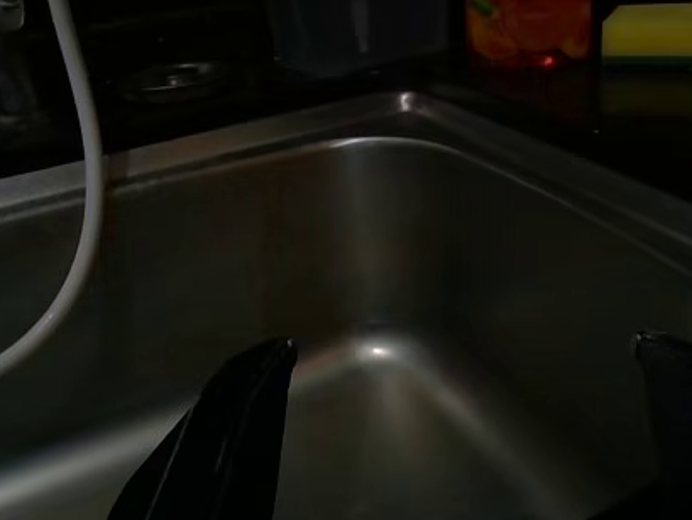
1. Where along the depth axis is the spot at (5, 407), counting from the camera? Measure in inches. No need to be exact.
Roughly 17in.
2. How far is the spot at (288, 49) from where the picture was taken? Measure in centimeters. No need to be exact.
Roughly 50cm.
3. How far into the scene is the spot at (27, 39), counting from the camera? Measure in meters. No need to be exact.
Roughly 0.42m.
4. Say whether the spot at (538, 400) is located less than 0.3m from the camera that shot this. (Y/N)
N.
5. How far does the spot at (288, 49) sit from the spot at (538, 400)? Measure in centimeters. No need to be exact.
Roughly 30cm.
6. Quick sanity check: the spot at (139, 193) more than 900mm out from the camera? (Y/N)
N.
